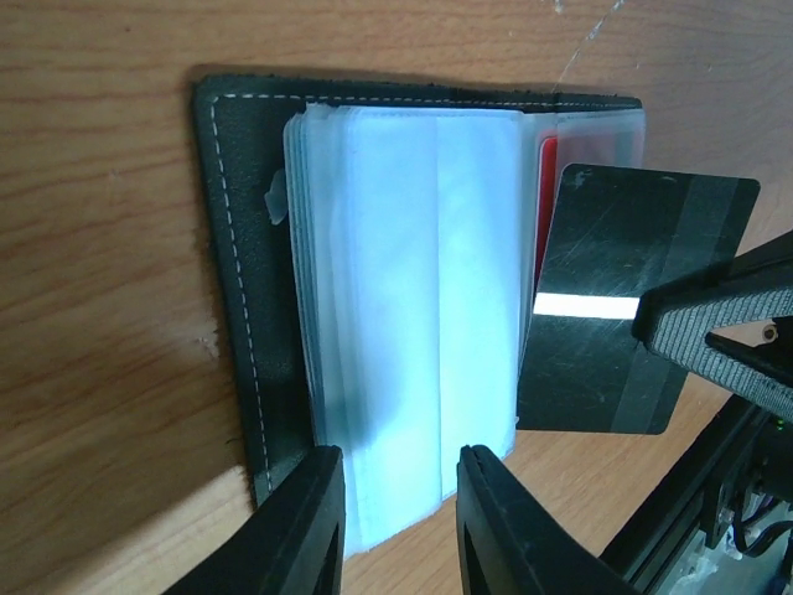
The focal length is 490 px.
Is the arm lined up on the card holder at (240, 112), give or take 4 cm? Return a boolean.
=> false
In gripper-forward terms, how far away is the card holder at (240, 112) from the tips?
=> 1.7 cm
